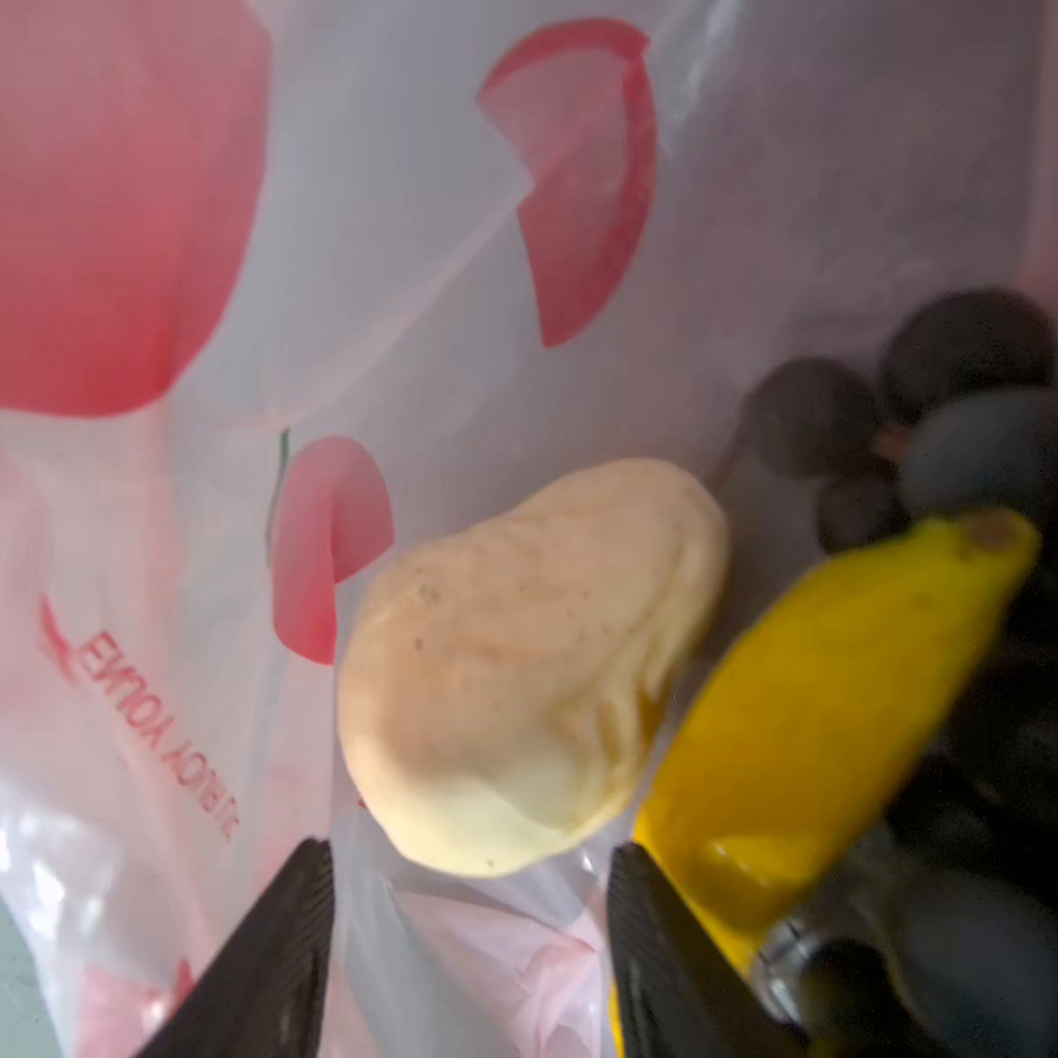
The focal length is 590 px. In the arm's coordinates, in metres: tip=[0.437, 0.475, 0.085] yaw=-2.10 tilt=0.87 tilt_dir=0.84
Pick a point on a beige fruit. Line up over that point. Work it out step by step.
Beige fruit: pixel (524, 667)
Where the gripper would land: (505, 837)
Error right in the picture: about -0.006 m (measured parallel to the ground, though from here the point appears right of the landing spot)
Error up in the picture: about 0.023 m
Picture right, in the arm's axes = (cos(yaw), sin(yaw)) = (cos(-2.10), sin(-2.10)) = (-0.505, -0.863)
Picture up, in the arm's axes = (-sin(yaw), cos(yaw)) = (0.863, -0.505)
Move = error right * picture right + error up * picture up = -0.006 * (-0.505, -0.863) + 0.023 * (0.863, -0.505) = (0.023, -0.006) m
Target = tip + move = (0.437, 0.475) + (0.023, -0.006) = (0.460, 0.469) m
Distance to move = sqrt(0.023^2 + (-0.006)^2) = 0.024 m
Lined up before moving (within 0.02 m)? 0.024 >= 0.02, so no
